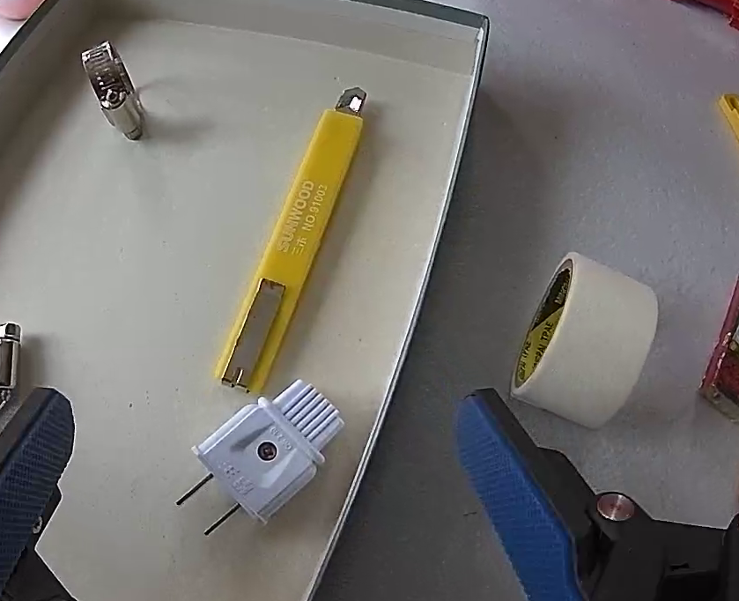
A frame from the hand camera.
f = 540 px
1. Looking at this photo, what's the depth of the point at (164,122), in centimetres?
21 centimeters.
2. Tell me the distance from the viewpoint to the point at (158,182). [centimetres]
20 centimeters.
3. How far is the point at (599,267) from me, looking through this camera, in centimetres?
15 centimeters.
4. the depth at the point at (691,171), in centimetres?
22 centimeters.
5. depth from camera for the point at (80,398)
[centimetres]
17 centimeters.
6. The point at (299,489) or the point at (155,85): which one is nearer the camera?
The point at (299,489).
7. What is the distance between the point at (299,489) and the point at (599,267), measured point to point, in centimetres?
11 centimeters.
